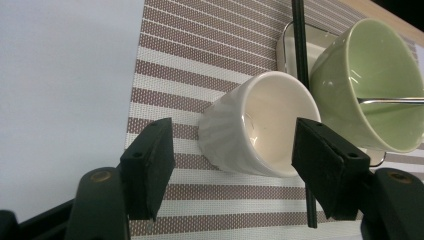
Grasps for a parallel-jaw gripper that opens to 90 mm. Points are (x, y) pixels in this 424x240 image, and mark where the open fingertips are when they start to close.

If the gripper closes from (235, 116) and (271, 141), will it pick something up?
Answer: No

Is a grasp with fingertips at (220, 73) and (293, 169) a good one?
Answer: Yes

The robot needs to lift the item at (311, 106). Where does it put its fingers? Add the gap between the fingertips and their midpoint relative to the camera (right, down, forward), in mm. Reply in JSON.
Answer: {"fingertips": [[240, 72], [269, 189]], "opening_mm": 84, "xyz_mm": [30, 6, 152]}

